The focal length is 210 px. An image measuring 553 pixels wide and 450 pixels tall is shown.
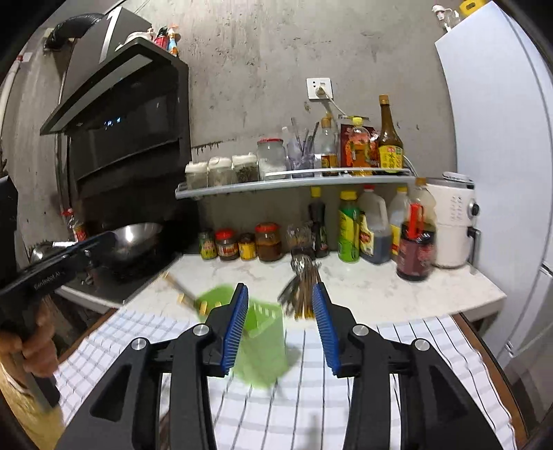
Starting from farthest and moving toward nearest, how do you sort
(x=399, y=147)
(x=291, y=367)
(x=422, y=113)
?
(x=422, y=113) > (x=399, y=147) > (x=291, y=367)

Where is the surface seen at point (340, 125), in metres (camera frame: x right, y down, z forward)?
(0.201, -0.366, 0.612)

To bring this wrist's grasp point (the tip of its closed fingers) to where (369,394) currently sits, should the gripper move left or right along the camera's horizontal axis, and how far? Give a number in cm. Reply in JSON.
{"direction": "right", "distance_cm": 2.6}

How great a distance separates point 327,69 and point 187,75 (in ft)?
1.828

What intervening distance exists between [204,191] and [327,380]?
2.048 feet

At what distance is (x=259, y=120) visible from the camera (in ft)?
2.252

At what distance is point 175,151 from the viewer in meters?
0.713

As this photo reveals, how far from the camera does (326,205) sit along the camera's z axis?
2.380ft

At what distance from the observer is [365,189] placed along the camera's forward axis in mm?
667

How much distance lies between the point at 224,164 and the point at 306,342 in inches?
22.56

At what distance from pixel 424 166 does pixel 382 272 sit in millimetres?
448

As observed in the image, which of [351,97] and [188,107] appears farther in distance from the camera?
[188,107]

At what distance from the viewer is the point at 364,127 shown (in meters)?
0.570

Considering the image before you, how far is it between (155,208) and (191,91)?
0.527 meters

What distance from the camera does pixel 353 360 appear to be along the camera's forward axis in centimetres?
6.5

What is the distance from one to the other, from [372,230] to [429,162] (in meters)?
0.384

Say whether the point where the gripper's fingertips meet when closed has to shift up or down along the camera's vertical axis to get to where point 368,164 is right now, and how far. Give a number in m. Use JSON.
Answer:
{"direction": "up", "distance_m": 0.256}

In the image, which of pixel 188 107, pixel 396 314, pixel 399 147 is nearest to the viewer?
pixel 396 314

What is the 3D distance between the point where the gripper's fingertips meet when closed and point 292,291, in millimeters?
452

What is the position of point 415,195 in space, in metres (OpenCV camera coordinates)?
(0.375, -0.111, 0.490)

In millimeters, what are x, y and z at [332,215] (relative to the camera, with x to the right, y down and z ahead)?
(187, -74, 733)

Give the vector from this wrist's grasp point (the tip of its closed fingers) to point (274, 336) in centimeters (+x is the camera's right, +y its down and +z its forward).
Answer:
(-0.8, 10.9, 15.6)

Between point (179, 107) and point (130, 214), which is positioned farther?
point (130, 214)

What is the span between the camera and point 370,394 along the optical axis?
4.6cm

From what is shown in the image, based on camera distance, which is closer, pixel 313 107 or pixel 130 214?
pixel 313 107

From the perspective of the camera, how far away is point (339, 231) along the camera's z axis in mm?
716

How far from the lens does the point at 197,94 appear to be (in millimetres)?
669
